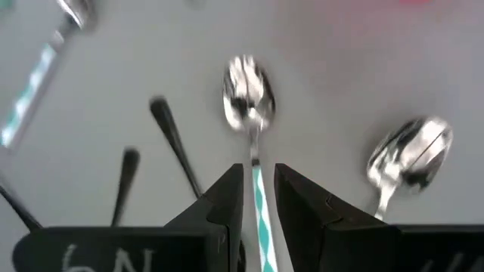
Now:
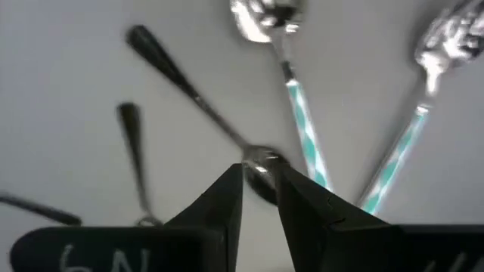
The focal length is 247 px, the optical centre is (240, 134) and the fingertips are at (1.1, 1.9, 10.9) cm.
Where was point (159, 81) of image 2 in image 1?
[160, 141]
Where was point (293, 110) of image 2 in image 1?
[255, 193]
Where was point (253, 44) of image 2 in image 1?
[234, 131]
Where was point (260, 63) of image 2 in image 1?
[236, 146]
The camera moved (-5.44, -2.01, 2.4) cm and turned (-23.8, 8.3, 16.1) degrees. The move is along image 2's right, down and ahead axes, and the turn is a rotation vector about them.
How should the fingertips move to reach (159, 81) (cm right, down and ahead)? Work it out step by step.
Same point in image 1: (160, 141)
Lens distortion: small
Corrected for the turn = (160, 141) rotated by (23.8, -8.3, -16.1) degrees = (102, 63)
Disparity in x = 102 - 159 = -57 px
Pixels from centre = 102 - 240 = -138 px
Depth = (focal length × move right - pixels from centre × move ahead) / disparity = (247 × (-5.44) - (-138) × 2.4) / (-57) = (-1343.68 - (-331.2)) / (-57) = -1012.48 / (-57) = 17.8 cm
Right of the camera = (x - centre x) × depth / focal length = (159 - 240) × 17.8 / 247 = -5.8 cm
Down from the camera = (y - centre y) × depth / focal length = (81 - 134) × 17.8 / 247 = -3.8 cm
From the fingertips = (right, down, depth) - fingertips = (-5.8, -3.8, 17.8) - (1.1, 1.9, 10.9) = (-6.9, -5.7, 6.9) cm
Would closing now pinch that exact spot? no
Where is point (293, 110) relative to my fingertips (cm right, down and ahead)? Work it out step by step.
Same point in image 1: (255, 193)
Lens distortion: small
Corrected for the turn = (255, 193) rotated by (23.8, -8.3, -16.1) degrees = (220, 89)
Disparity in x = 220 - 293 = -73 px
Pixels from centre = 220 - 240 = -20 px
Depth = (focal length × move right - pixels from centre × move ahead) / disparity = (247 × (-5.44) - (-20) × 2.4) / (-73) = (-1343.68 - (-48)) / (-73) = -1295.68 / (-73) = 17.7 cm
Right of the camera = (x - centre x) × depth / focal length = (293 - 240) × 17.7 / 247 = 3.8 cm
Down from the camera = (y - centre y) × depth / focal length = (110 - 134) × 17.7 / 247 = -1.7 cm
From the fingertips = (right, down, depth) - fingertips = (3.8, -1.7, 17.7) - (1.1, 1.9, 10.9) = (2.7, -3.6, 6.8) cm
Would closing now pinch that exact spot? no
